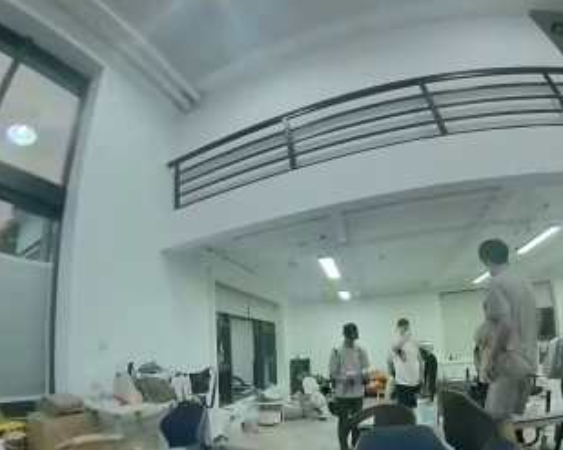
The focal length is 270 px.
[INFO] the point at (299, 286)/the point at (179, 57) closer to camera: the point at (179, 57)
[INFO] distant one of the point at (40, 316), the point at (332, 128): the point at (332, 128)
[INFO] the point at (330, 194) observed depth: 3.08 metres
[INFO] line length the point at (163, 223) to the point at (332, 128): 2.55 metres
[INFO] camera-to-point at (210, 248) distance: 4.53 metres
